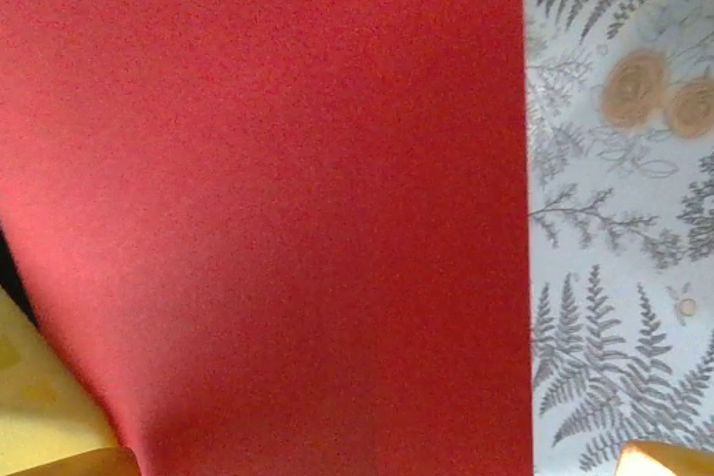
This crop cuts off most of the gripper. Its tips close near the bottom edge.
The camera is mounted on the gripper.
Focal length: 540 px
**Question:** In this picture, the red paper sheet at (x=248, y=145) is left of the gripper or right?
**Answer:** Left.

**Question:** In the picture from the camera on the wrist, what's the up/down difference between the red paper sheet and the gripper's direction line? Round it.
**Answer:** Up by 2 inches.

